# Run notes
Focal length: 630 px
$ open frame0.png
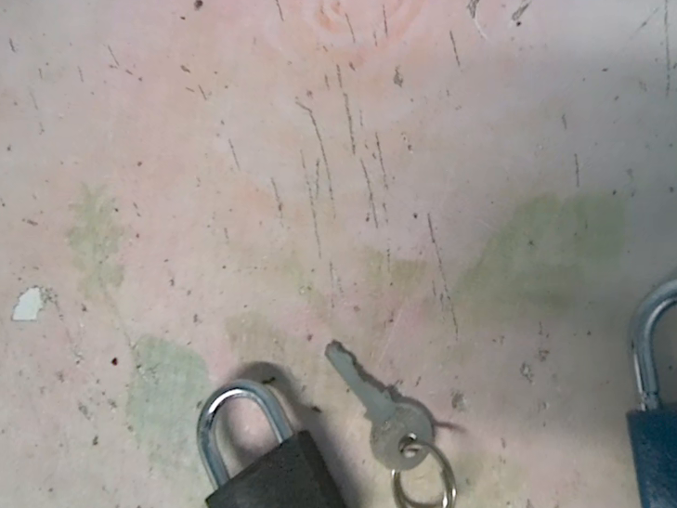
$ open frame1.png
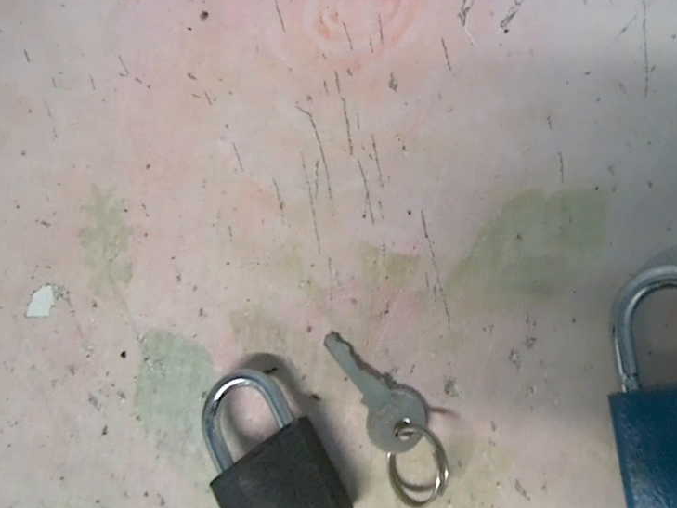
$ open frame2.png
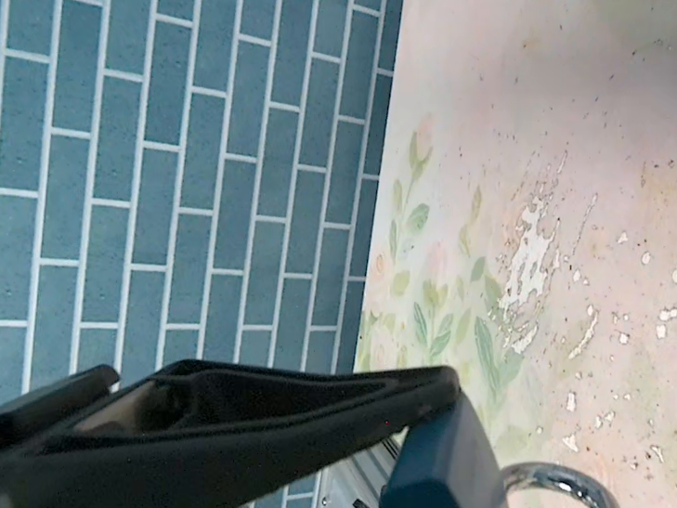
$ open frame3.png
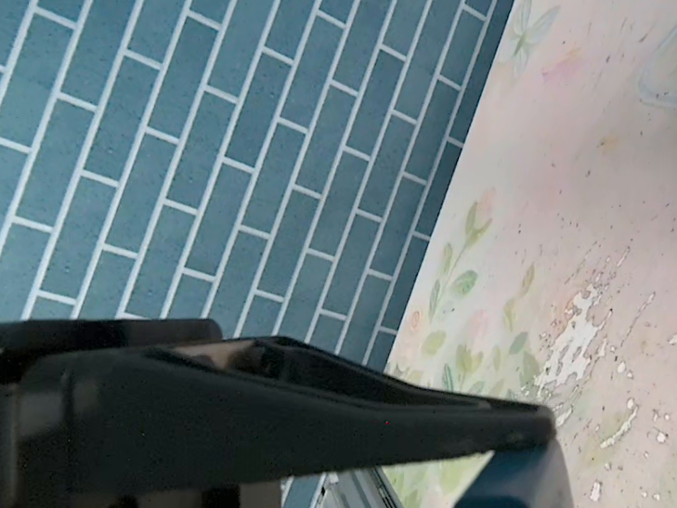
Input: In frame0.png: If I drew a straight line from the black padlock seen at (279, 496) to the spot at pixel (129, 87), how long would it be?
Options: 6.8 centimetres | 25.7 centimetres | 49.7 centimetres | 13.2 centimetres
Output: 13.2 centimetres
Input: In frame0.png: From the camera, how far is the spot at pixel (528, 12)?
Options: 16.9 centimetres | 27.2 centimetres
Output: 16.9 centimetres
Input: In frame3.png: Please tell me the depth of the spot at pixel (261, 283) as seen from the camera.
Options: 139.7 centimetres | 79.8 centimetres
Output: 79.8 centimetres
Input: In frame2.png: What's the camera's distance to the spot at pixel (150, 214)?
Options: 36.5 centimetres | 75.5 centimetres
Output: 75.5 centimetres
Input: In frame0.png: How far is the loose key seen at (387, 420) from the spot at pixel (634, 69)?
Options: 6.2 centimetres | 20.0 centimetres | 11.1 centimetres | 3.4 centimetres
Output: 11.1 centimetres
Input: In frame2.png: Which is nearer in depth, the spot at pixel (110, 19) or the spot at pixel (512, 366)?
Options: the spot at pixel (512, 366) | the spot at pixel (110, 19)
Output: the spot at pixel (512, 366)
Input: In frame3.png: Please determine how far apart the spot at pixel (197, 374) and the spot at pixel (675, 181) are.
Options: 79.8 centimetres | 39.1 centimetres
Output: 39.1 centimetres
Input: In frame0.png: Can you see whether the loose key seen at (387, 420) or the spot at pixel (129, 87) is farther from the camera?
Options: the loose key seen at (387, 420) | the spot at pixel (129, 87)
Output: the spot at pixel (129, 87)
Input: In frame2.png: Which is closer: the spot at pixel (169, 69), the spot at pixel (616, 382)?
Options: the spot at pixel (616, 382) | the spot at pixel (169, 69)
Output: the spot at pixel (616, 382)
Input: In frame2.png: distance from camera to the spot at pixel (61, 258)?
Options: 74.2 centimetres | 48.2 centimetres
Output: 74.2 centimetres
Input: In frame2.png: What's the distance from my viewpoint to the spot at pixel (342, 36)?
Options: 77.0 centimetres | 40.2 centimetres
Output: 77.0 centimetres
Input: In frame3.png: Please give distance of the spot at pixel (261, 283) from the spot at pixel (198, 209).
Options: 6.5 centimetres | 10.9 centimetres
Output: 10.9 centimetres
